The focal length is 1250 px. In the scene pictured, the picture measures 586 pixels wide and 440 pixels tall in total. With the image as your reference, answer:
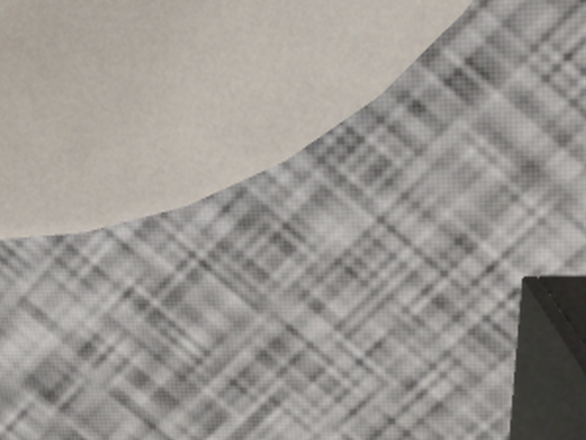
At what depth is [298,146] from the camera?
20.9 centimetres

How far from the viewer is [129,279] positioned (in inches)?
9.65

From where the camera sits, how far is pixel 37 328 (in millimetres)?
252

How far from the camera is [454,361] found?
244 mm

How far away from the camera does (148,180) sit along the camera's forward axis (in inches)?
8.49

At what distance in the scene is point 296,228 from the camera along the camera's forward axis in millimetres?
237

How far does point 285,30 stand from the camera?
0.206 metres

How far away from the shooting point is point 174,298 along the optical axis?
0.246 metres

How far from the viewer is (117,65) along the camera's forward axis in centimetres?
21.5
